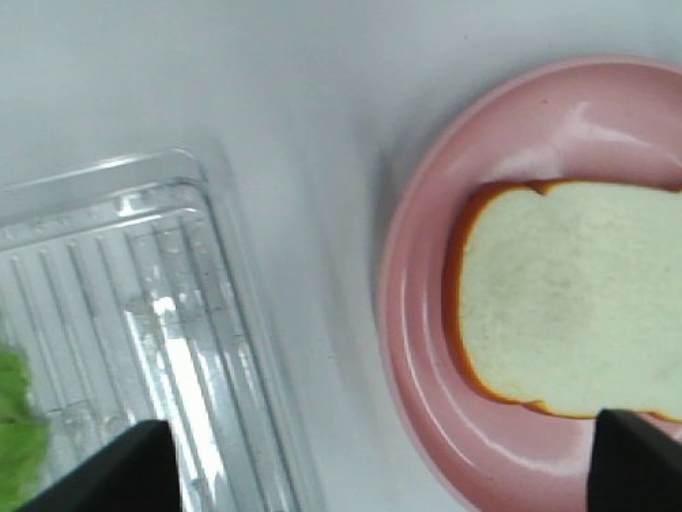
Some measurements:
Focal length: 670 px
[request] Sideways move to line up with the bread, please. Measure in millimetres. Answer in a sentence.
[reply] The horizontal offset in the image from the tool tip to the bread is 92 mm to the right.
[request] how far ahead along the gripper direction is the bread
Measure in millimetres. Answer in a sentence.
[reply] The gripper's remaining advance to be level with the bread is 161 mm.
